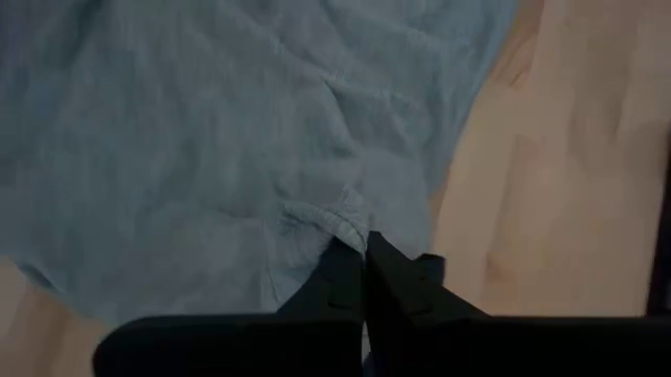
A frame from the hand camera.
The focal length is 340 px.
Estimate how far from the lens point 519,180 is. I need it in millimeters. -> 255 millimeters
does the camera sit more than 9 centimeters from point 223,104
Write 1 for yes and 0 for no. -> 1
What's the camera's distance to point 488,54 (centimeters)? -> 25.1 centimeters
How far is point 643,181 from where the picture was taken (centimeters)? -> 27.8 centimeters
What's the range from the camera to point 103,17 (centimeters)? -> 19.3 centimeters
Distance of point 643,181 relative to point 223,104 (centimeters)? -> 33.3 centimeters
